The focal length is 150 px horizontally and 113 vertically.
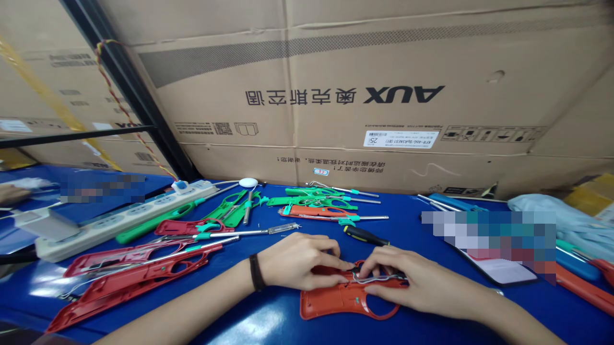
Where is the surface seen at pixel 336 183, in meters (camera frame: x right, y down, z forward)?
(0.073, 0.043, 0.459)

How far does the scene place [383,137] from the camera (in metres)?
0.345

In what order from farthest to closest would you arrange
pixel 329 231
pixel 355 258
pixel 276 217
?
pixel 276 217 → pixel 329 231 → pixel 355 258

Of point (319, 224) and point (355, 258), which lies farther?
point (319, 224)

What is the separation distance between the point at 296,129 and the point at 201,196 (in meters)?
0.344

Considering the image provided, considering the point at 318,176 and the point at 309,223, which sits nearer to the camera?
the point at 309,223

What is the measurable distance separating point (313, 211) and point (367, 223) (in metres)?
0.123

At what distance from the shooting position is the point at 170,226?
1.065 feet

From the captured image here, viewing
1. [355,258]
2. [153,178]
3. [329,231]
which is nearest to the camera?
[355,258]

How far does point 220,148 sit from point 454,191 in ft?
2.226

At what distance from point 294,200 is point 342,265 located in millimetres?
211

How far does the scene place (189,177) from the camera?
52.9 centimetres

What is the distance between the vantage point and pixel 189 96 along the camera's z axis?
366 millimetres

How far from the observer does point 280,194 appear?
0.444m

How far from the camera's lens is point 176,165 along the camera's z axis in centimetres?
49.1

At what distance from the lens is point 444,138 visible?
327mm

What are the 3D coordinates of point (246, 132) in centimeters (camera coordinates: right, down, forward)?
(-16.8, -13.6, 39.5)

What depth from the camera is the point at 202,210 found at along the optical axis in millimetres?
394

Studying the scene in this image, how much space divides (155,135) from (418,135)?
2.204 feet

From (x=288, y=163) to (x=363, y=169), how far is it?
0.685 ft

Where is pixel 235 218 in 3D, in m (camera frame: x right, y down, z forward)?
(-0.172, 0.138, 0.347)

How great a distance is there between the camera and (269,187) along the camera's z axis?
489 millimetres
